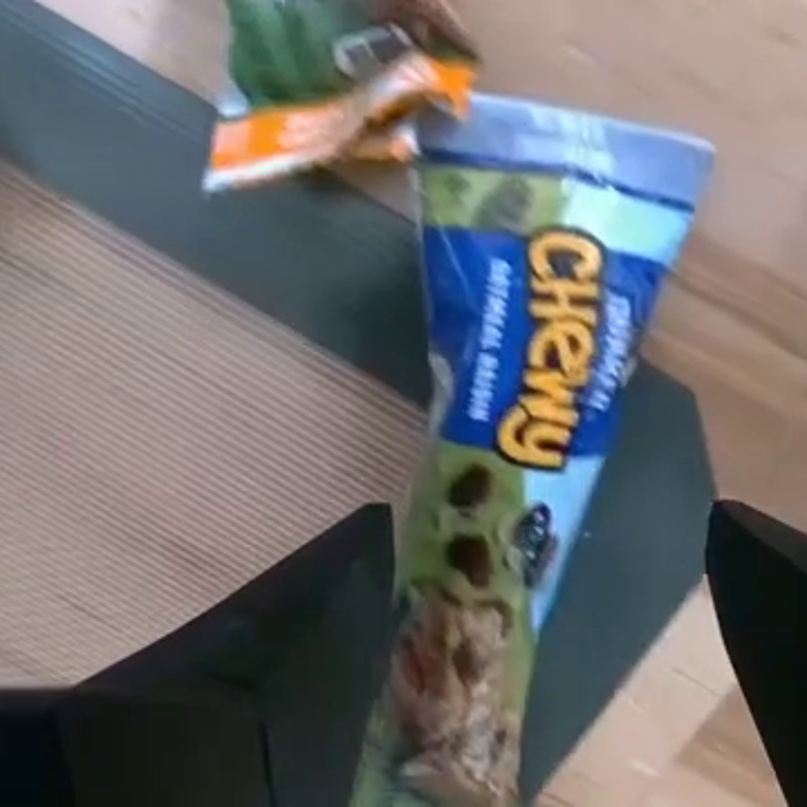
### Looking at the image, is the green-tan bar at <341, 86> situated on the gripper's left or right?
left

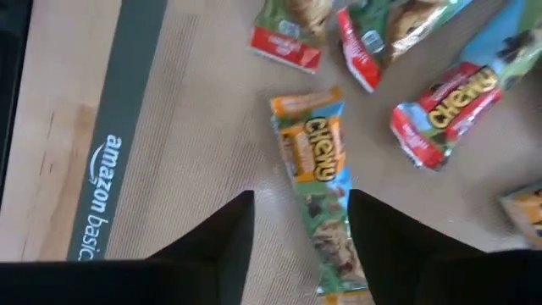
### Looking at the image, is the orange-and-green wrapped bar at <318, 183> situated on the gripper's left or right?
right

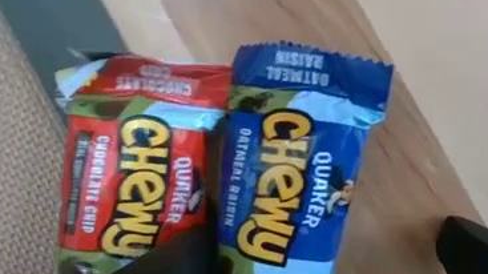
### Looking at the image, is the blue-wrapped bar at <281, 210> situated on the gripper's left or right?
left

